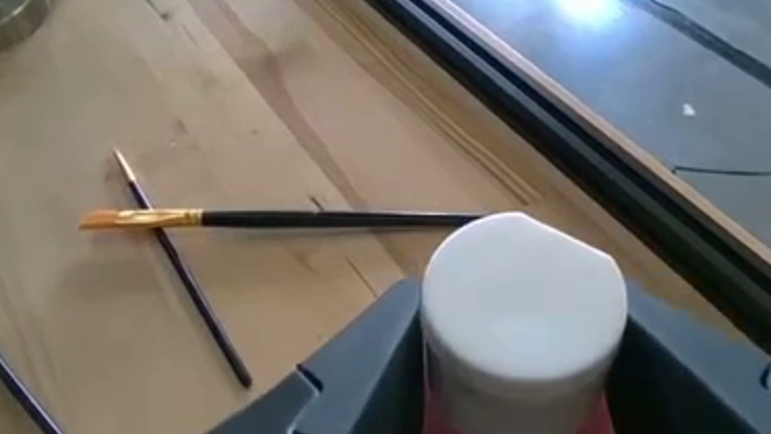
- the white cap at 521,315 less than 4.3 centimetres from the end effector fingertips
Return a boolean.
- true
